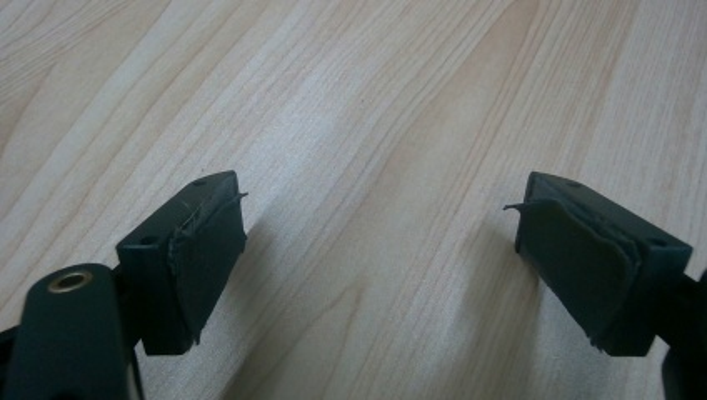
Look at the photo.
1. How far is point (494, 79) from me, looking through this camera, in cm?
12.8
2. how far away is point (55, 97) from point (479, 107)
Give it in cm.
14.6
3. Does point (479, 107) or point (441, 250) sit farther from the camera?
point (479, 107)
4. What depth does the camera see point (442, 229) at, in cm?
10.5
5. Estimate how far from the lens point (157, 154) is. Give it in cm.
11.4
